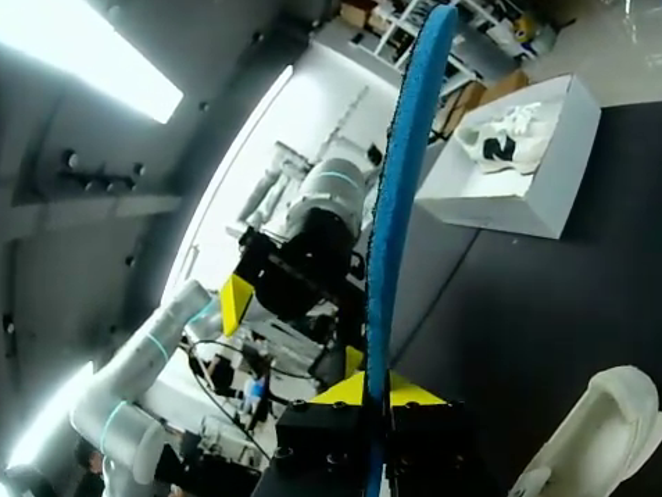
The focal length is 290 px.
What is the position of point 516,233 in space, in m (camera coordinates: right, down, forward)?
(0.314, -0.030, 0.430)

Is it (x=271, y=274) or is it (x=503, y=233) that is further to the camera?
(x=503, y=233)

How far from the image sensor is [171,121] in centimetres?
351.4

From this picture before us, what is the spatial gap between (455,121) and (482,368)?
2.373 m

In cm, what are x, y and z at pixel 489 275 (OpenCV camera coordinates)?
(27.0, 4.4, 45.2)

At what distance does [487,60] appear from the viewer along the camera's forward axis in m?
2.503

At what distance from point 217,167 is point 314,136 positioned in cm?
165.9

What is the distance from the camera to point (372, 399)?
0.294ft

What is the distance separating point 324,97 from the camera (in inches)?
177.20

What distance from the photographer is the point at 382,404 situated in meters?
0.090

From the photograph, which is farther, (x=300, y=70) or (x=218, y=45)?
(x=300, y=70)

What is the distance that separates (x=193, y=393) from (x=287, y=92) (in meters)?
5.613

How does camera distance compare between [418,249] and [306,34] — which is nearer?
[418,249]

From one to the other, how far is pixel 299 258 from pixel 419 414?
0.206 meters

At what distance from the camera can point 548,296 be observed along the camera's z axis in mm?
310

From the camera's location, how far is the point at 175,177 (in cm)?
436.9

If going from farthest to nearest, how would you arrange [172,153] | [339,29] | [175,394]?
1. [175,394]
2. [339,29]
3. [172,153]

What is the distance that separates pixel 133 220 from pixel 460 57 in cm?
506.7

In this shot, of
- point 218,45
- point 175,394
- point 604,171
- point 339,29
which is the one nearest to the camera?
point 604,171

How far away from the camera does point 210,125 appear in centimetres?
435.2

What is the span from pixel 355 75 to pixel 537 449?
5337 millimetres

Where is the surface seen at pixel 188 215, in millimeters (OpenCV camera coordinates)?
(-2436, -574, 4557)

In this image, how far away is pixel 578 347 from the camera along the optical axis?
0.231m
